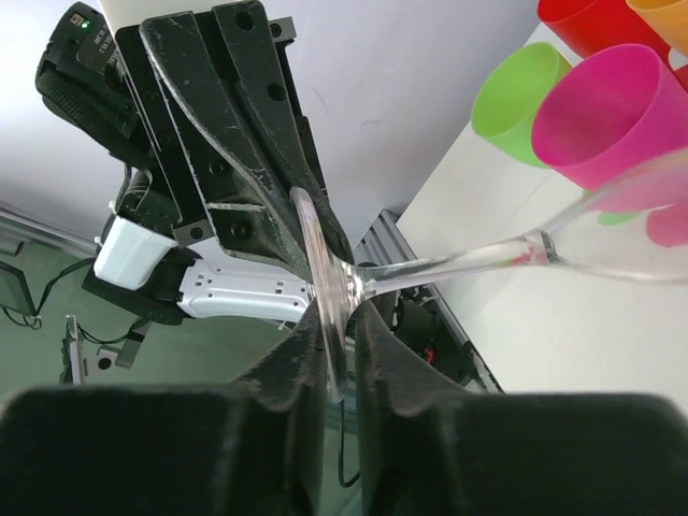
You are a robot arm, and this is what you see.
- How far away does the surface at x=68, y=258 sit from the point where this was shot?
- 70.0 cm
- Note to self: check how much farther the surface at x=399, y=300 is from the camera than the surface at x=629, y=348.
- 18.4 cm
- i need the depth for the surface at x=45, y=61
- 22.2 cm
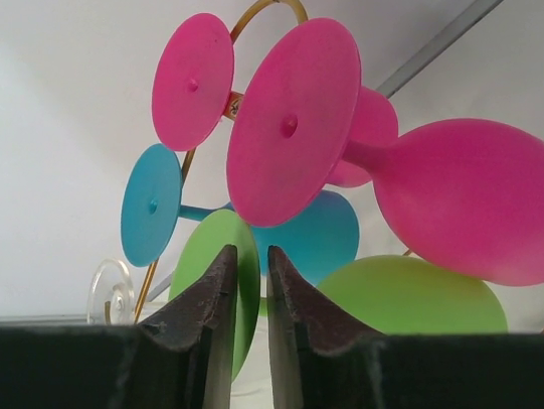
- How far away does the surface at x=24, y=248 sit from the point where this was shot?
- 66.5 cm
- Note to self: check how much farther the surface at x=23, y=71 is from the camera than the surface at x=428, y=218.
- 21.4 cm
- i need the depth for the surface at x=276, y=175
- 13.8 cm
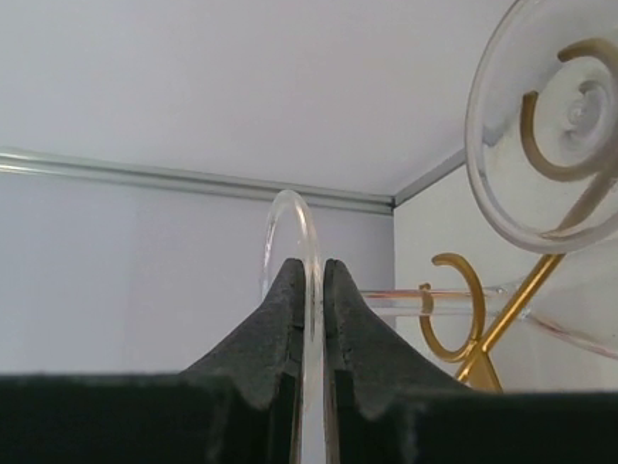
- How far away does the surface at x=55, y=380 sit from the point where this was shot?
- 3.5 cm
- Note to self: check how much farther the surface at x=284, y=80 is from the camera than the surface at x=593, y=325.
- 9.9 cm
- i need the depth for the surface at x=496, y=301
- 66.5 cm
